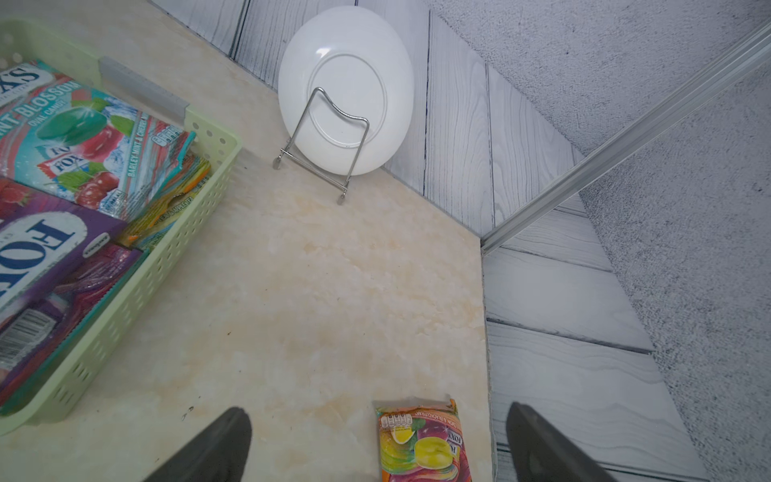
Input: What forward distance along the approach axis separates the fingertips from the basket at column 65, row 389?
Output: 2.1 in
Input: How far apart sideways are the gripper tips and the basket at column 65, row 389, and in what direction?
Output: 8.0 in to the left
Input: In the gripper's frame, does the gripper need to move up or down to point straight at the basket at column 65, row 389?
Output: down
